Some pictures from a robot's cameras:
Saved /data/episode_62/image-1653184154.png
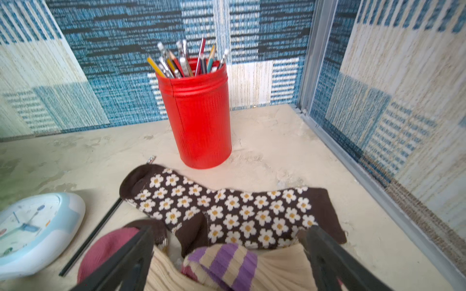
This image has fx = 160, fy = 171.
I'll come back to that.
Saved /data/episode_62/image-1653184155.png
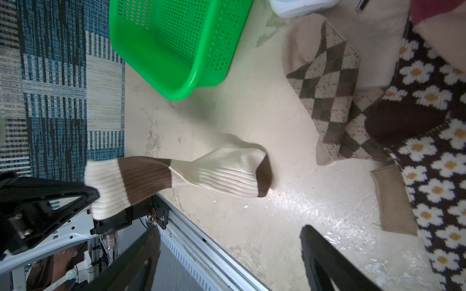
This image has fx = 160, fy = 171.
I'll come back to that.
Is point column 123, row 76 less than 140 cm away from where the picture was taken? yep
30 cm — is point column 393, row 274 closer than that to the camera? yep
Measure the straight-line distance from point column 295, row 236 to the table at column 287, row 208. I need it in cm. ~3.8 cm
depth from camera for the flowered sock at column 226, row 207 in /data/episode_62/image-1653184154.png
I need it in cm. ~23.7 cm
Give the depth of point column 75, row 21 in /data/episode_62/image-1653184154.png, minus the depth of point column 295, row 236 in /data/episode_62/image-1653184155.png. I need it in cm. 9.3 cm
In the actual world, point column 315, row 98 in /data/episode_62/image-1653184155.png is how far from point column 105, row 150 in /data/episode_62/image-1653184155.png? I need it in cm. ~79.3 cm
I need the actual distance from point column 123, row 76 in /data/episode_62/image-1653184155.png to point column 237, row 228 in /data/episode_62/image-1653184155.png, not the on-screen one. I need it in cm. ~69.9 cm
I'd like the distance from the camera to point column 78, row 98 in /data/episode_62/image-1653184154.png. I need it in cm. ~41.6 cm
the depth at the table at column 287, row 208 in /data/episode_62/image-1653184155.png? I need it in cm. ~24.9 cm
